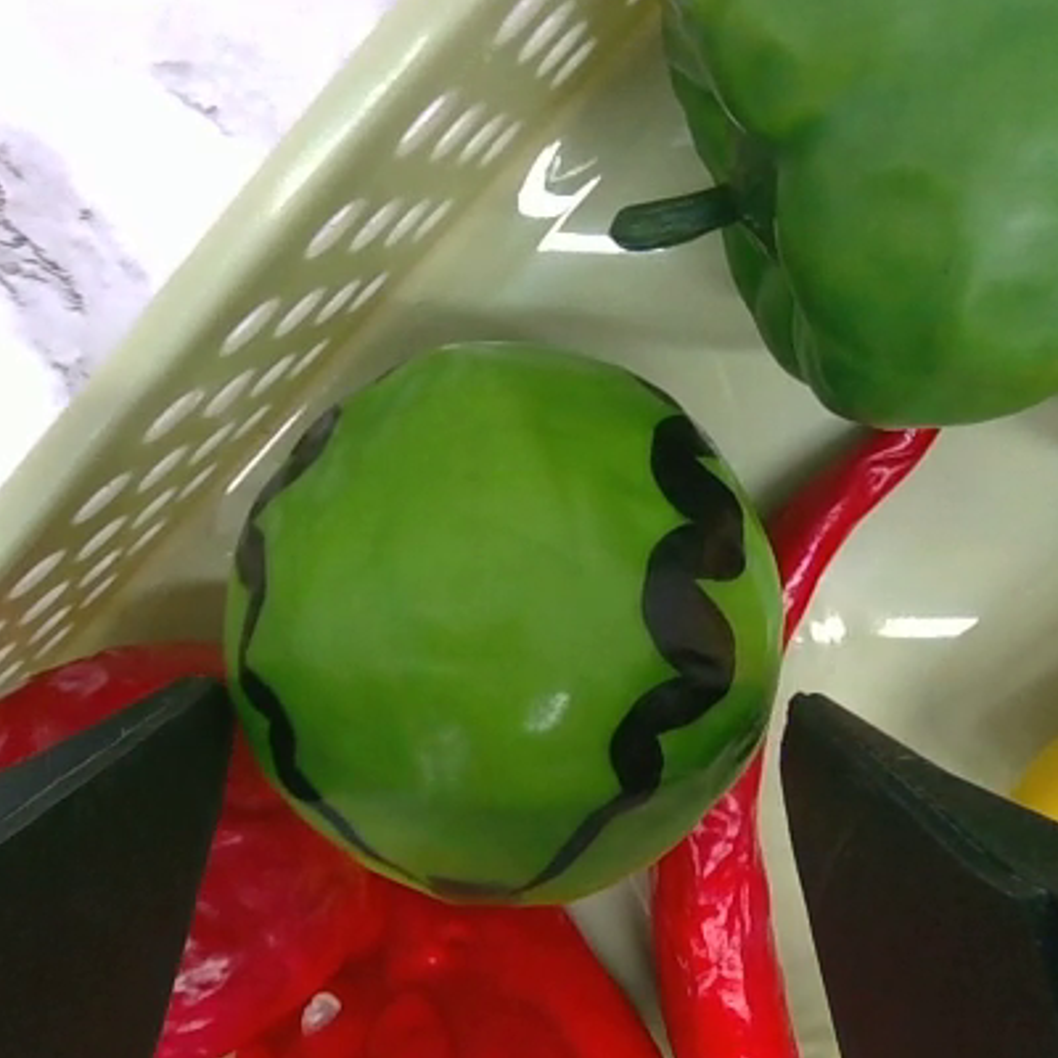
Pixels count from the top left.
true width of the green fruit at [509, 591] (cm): 7.3
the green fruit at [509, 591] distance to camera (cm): 11.8
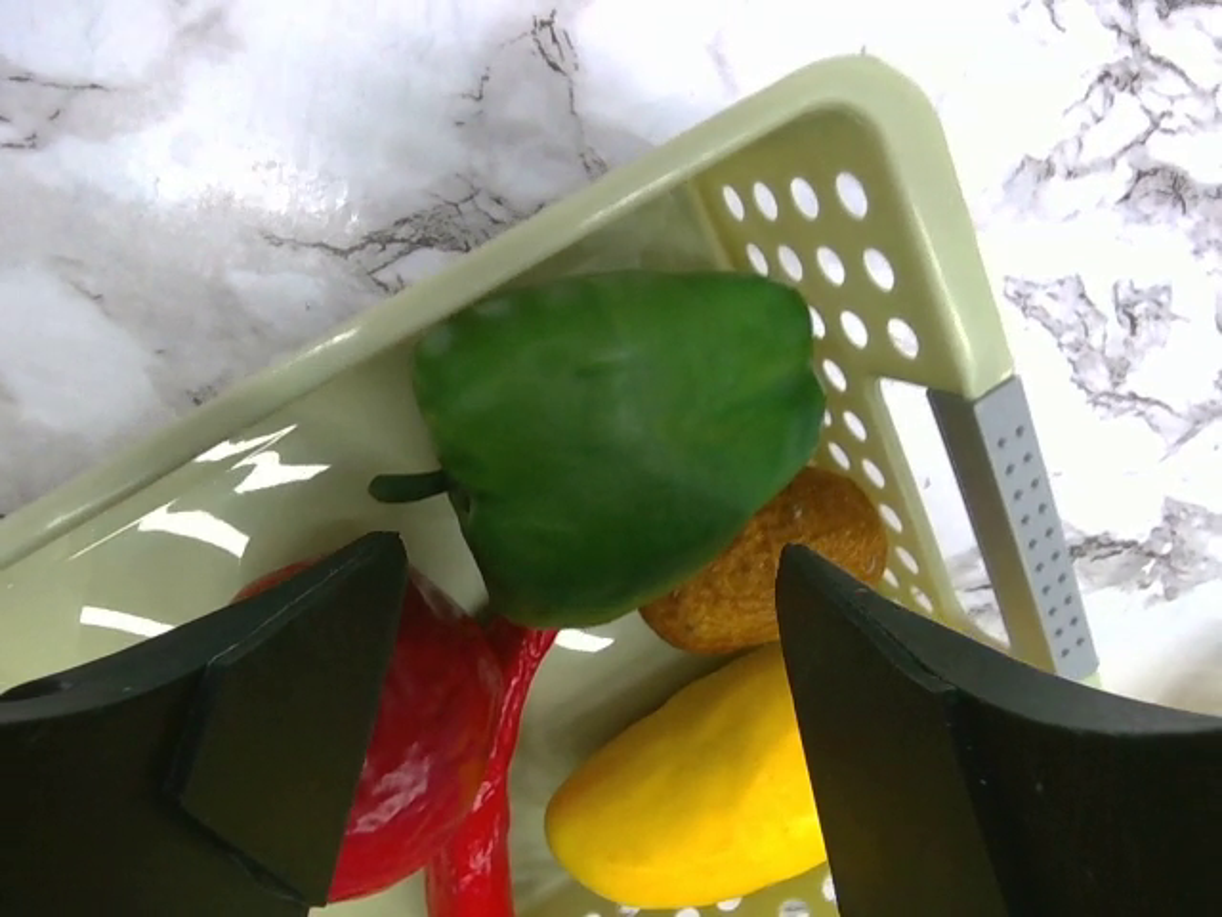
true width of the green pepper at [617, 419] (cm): 6.5
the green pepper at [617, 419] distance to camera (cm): 12.9
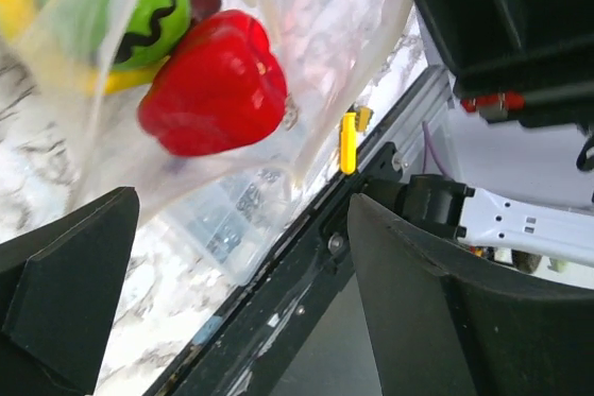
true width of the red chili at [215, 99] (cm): 8.9
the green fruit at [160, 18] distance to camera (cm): 21.1
